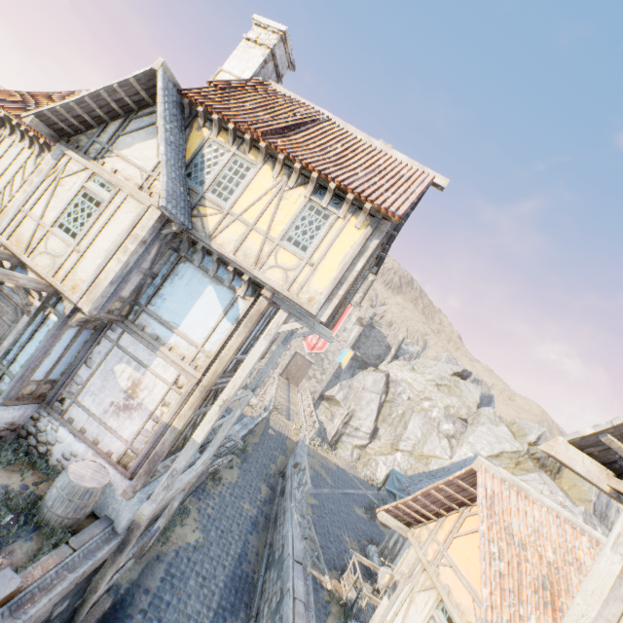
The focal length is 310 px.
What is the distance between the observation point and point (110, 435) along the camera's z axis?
805cm

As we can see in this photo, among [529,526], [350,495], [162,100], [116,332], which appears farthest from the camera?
[350,495]

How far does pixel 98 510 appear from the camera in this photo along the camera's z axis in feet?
24.9

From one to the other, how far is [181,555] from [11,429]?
276 inches

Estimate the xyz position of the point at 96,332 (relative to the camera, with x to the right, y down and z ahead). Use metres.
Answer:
(-5.82, 0.57, 8.45)

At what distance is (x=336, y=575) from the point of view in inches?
438

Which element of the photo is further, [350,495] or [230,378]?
[350,495]

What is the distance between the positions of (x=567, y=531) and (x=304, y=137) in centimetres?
1178

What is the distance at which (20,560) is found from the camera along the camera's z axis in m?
5.82

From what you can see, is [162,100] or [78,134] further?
[78,134]

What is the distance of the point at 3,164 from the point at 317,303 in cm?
1158

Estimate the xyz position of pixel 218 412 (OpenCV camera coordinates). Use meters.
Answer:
(-2.31, 2.50, 7.74)

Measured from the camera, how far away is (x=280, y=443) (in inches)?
834

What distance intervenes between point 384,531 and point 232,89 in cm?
2129

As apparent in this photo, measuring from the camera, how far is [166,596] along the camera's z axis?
9.55 m

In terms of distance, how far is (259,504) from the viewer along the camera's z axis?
1513 cm

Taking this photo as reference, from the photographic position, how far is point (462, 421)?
1508 inches

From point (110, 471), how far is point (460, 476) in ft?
28.0

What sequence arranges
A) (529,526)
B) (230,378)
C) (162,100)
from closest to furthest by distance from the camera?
(529,526), (162,100), (230,378)

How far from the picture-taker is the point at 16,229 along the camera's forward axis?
26.7ft

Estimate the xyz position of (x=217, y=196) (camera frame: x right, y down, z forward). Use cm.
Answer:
(-246, -302, 816)

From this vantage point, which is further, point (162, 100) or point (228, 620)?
point (228, 620)

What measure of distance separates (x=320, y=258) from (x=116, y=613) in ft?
36.4
